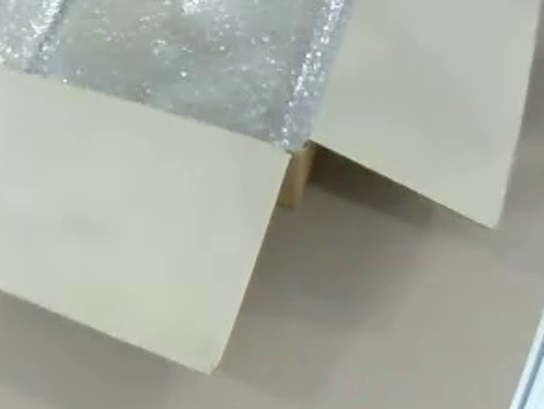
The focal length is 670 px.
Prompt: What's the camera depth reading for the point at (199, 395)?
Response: It's about 422 mm away.

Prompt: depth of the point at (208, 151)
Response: Depth: 363 mm.

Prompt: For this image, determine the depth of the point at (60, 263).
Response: Approximately 374 mm.

